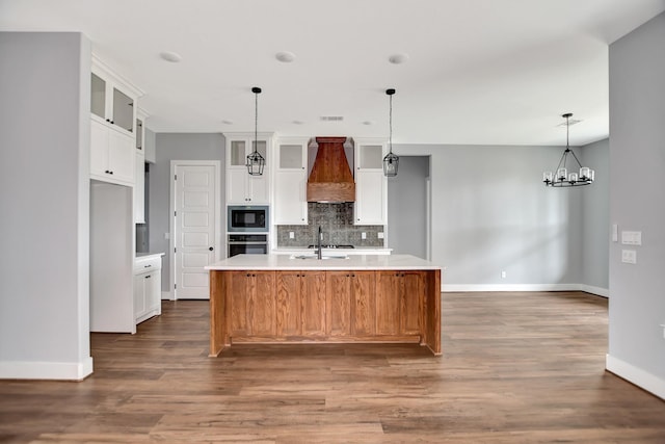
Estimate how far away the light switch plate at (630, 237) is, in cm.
283.0
